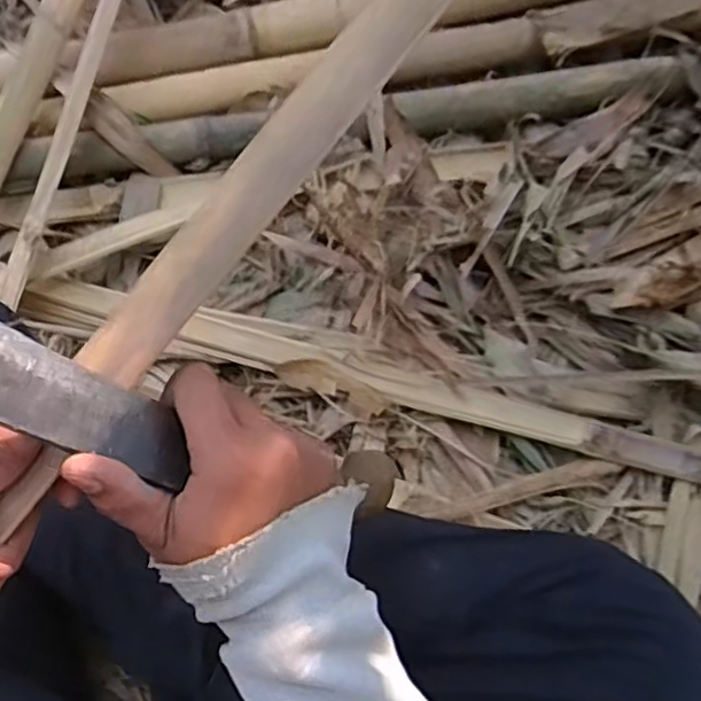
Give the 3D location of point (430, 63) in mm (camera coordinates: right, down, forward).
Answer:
(68, -271, 832)

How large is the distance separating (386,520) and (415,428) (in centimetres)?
19.5

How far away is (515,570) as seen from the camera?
1.333 ft

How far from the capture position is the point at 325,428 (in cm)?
67.4

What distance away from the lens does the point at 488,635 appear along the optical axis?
38.1 cm

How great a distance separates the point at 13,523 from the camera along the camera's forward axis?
0.286m

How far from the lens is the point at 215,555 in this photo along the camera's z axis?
0.291 m

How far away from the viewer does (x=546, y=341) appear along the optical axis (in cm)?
75.3

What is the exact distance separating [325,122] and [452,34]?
1.857 ft

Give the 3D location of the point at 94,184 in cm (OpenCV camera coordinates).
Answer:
(-26.0, -15.6, 74.2)

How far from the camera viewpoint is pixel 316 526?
0.318m

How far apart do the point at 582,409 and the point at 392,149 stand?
0.304 m

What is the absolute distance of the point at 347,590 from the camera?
1.054 ft

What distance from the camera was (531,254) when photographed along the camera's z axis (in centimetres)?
76.4

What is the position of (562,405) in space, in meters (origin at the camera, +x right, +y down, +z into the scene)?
(0.185, 0.061, 0.705)
